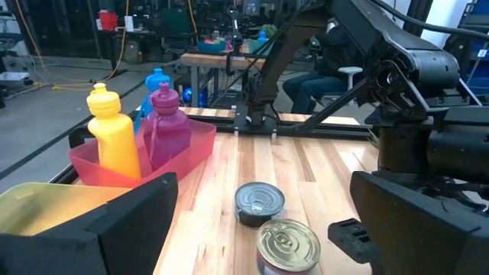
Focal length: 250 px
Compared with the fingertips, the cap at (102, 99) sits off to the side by 9.4 inches to the left.
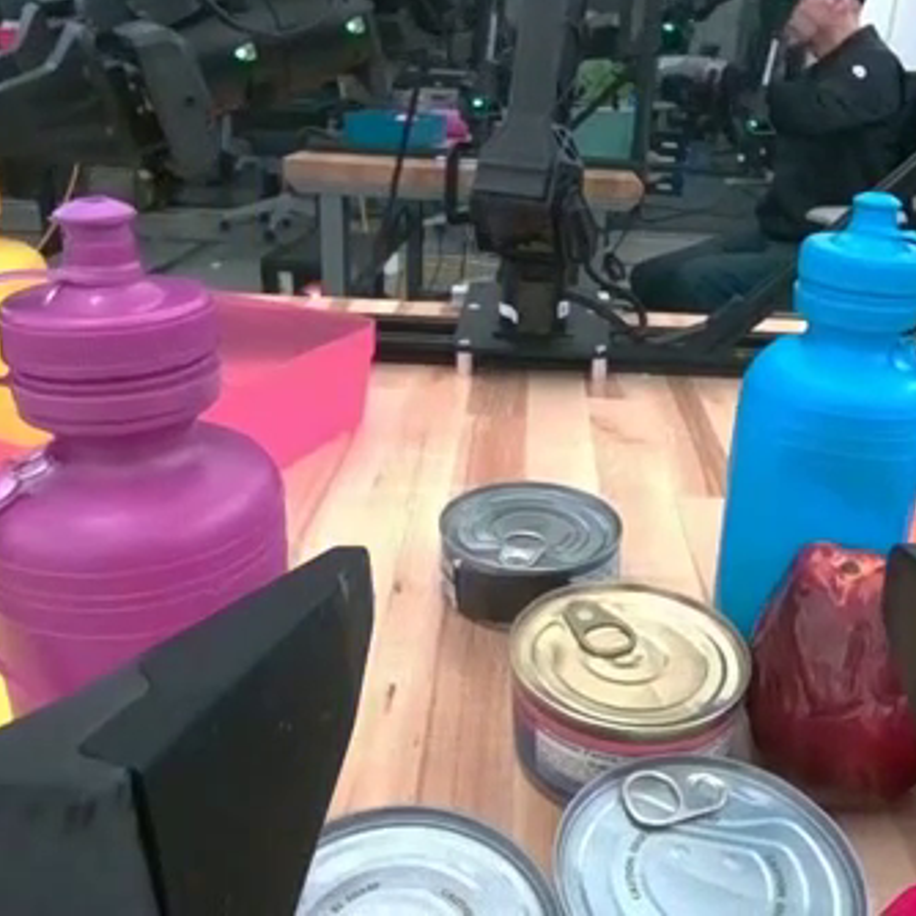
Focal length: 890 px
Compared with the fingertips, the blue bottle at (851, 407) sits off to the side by 3.6 inches to the right.
